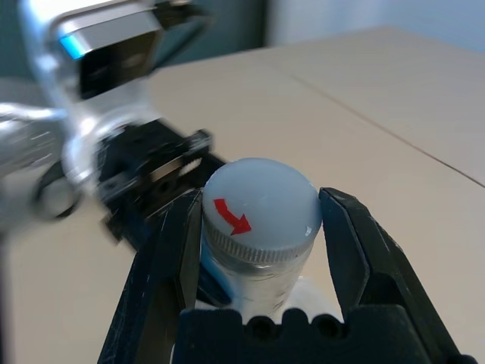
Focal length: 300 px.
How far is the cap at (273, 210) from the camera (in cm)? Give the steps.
Actual size ≈ 4.8 cm
Edge pixels: (203, 210), (319, 210)
Size in the image = 319 - 203 = 116 px
Distance from the camera = focal length · actual size / size in the image = 300 · 4.8 / 116 = 12.4 cm
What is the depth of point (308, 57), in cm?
85.6
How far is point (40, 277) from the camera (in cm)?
31.5
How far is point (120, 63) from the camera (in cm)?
16.5
